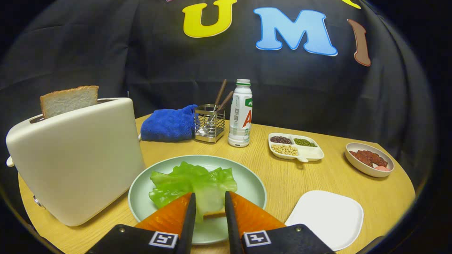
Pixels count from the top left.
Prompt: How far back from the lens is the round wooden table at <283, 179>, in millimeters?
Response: about 279 mm

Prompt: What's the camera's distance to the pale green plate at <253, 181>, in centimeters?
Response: about 23.7 cm

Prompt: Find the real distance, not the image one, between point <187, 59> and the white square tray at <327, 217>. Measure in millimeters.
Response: about 822 mm

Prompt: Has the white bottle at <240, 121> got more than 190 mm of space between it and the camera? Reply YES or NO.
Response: YES

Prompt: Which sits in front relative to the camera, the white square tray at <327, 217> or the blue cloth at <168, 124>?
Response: the white square tray

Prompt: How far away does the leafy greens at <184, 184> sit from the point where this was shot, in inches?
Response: about 6.8 in

